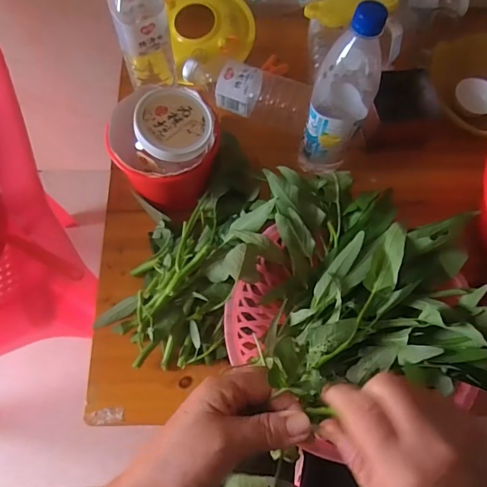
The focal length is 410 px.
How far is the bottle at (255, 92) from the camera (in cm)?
59.9
